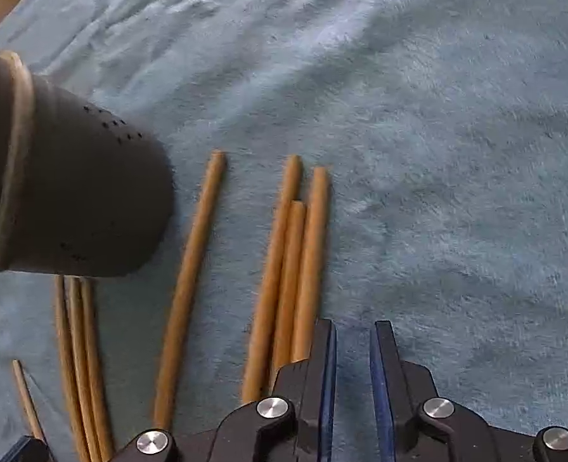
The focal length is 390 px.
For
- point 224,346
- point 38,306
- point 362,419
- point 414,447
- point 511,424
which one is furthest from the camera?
point 38,306

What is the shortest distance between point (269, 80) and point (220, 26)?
51 millimetres

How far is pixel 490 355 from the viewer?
0.107 meters

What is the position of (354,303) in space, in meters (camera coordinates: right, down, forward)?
(0.024, 0.025, 0.129)

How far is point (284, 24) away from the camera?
0.523 ft

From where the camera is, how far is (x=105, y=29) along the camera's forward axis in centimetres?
22.5

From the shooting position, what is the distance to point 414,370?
3.60 inches

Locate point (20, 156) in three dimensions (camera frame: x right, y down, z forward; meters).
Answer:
(-0.080, -0.021, 0.096)

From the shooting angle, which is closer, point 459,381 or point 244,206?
point 459,381

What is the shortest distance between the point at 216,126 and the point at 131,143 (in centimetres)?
3.8

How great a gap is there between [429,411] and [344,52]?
131 millimetres

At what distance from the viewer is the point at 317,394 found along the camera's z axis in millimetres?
86

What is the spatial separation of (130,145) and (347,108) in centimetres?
8.8

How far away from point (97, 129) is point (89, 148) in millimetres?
11

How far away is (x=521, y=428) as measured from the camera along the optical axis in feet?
0.322

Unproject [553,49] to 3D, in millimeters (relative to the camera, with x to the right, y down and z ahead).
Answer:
(98, -70, 108)

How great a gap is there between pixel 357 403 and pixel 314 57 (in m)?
0.134

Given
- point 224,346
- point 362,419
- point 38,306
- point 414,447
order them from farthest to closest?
point 38,306, point 224,346, point 362,419, point 414,447

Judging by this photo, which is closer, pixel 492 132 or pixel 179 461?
pixel 179 461

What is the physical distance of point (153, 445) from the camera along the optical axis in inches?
2.71

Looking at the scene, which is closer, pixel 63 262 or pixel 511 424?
pixel 511 424

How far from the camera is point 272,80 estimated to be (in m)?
0.156

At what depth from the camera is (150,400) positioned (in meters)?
0.163
